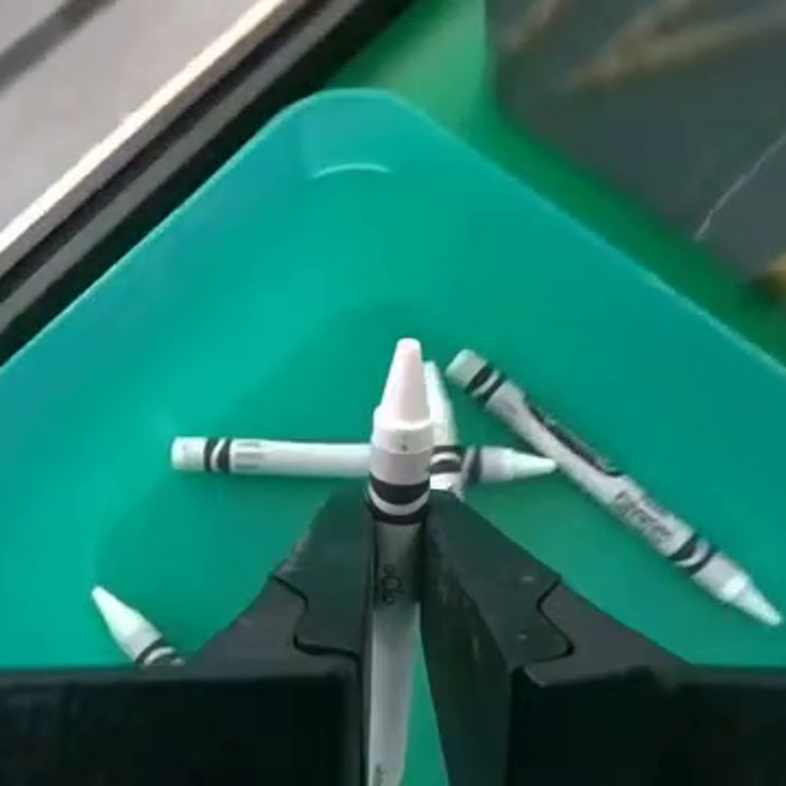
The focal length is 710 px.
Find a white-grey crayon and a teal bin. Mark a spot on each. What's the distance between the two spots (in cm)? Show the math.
White-grey crayon: at (599, 479), depth ≈ 16.6 cm
Teal bin: at (361, 239), depth ≈ 17.1 cm
Offset across the image ≈ 8.0 cm
Depth offset = 17.1 - 16.6 = 0.5 cm
Straight-line distance = √(offset across the image² + depth offset²) = √(8.0² + 0.5²) = 8.0 cm
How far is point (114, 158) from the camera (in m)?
0.201
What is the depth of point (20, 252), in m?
0.195
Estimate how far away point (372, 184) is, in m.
0.153
